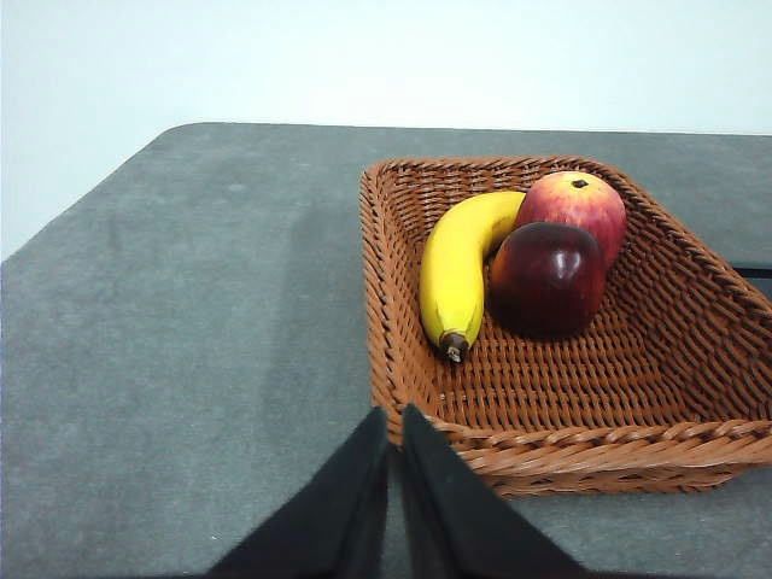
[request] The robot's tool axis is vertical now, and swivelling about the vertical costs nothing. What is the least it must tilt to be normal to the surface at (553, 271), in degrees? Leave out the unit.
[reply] 52
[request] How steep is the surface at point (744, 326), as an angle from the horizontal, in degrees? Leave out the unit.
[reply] 65
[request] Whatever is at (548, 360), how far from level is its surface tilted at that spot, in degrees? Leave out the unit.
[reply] 1
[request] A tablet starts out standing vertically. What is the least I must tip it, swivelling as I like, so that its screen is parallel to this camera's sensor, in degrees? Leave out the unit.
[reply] 33
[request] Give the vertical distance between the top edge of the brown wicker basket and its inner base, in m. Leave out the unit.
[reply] 0.051
